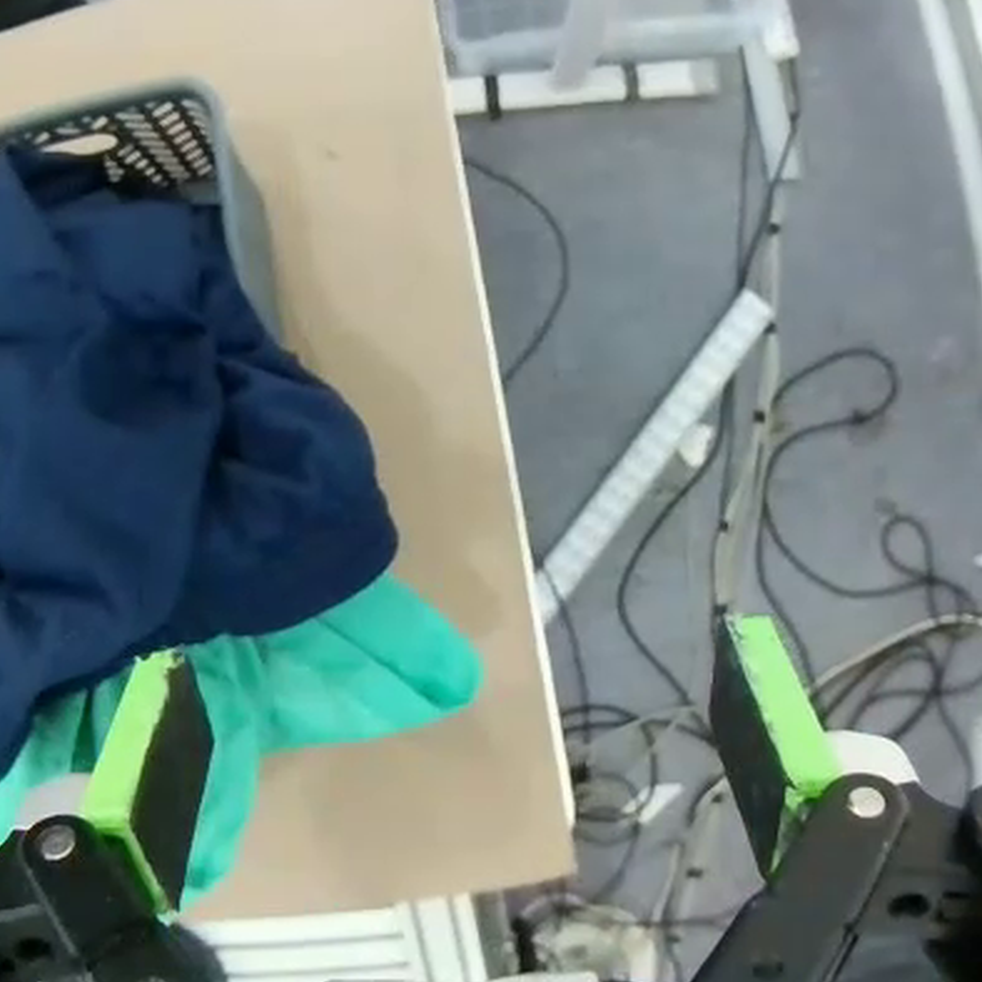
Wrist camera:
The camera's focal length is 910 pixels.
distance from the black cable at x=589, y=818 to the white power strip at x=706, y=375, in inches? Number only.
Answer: 29.3
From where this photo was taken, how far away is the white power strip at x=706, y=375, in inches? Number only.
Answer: 55.5
